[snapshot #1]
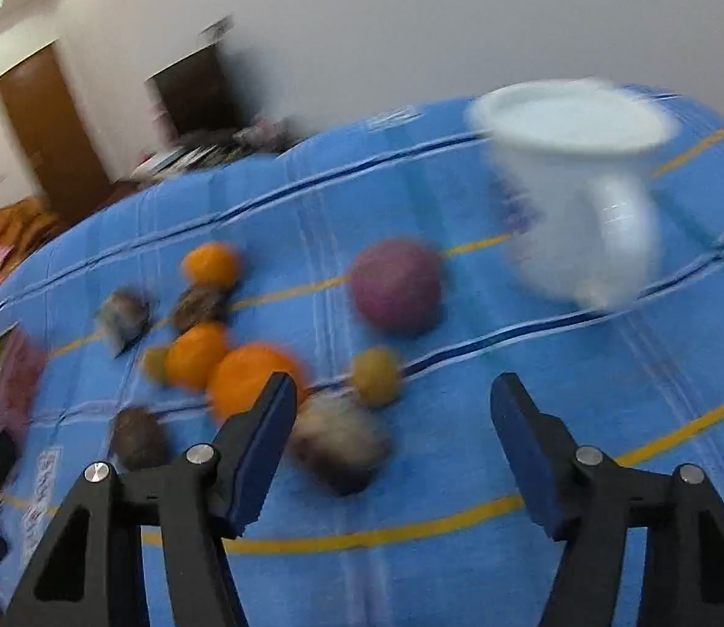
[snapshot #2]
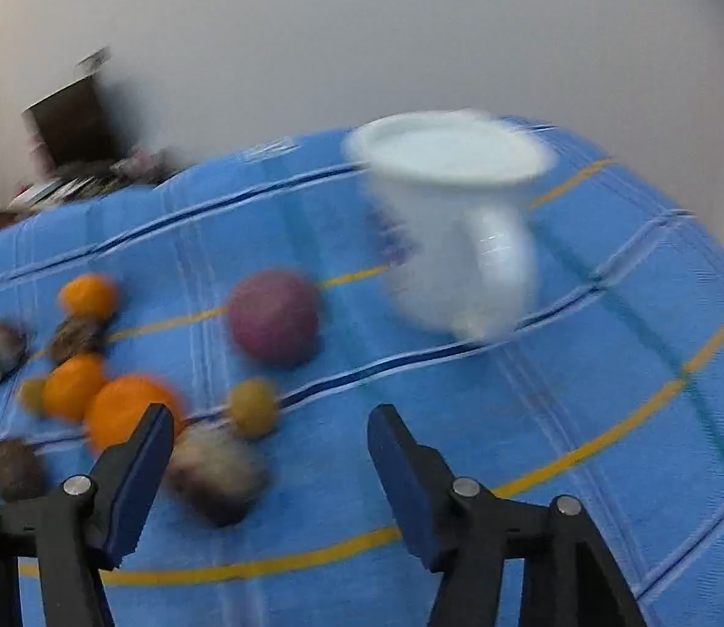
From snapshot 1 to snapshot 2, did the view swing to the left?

no

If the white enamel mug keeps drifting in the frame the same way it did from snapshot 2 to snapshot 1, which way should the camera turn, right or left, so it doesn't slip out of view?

right

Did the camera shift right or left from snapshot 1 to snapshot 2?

right

